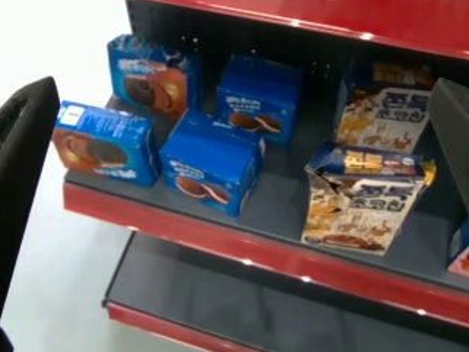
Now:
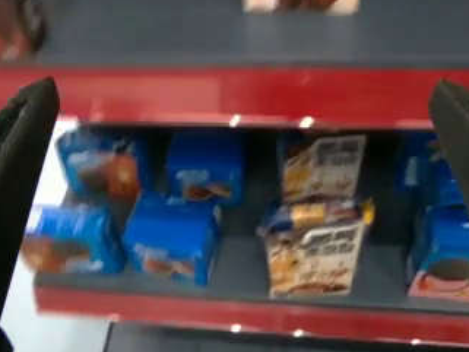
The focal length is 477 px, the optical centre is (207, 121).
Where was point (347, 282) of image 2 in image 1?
[385, 243]
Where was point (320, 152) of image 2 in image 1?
[386, 103]
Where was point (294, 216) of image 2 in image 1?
[348, 161]
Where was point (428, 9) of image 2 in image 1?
out of view
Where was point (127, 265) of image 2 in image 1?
[160, 179]
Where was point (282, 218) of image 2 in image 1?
[335, 160]
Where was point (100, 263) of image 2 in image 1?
[133, 172]
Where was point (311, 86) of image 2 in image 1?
[422, 1]
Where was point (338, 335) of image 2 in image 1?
[362, 294]
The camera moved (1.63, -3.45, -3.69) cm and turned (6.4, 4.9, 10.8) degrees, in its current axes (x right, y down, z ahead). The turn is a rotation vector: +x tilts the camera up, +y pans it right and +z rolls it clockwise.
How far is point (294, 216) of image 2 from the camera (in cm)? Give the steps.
Same point in image 1: (348, 161)
Lens distortion: small
With the camera's turn undone = (348, 161) rotated by (-6.4, -4.9, -10.8) degrees = (316, 190)
Shift in y = 190 - 216 = -26 px
Pixels from centre = 190 - 121 = 69 px
Depth = (focal length * move down - pixels from centre * move ahead) / shift = (477 * (-3.45) - 69 * (-3.69)) / (-26) = (-1645.65 - (-254.61)) / (-26) = -1391.04 / (-26) = 53.5 cm
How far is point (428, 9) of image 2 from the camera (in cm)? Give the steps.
Same point in image 1: out of view, so can't triangulate
Estimated depth: about 36.0 cm
